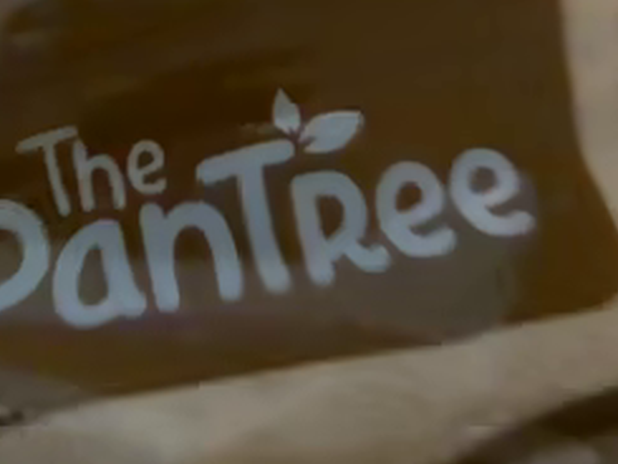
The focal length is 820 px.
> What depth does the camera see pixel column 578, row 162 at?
77 millimetres.
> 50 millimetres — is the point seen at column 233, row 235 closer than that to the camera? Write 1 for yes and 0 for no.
0
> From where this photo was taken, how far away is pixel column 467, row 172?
75 millimetres.
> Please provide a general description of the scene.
The photo is a close view of a brown printed surface bearing pale lettering that reads "The PanTree", with the first letter of the second word partly cut off at the left edge. A small leaf design sits above the lettering. Blurred beige areas border the brown surface along the right and bottom, and a dark shape appears in the lower right corner.
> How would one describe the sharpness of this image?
Soft and somewhat blurry.
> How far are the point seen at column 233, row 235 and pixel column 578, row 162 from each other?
33 millimetres.
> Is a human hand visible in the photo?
No, none is visible.
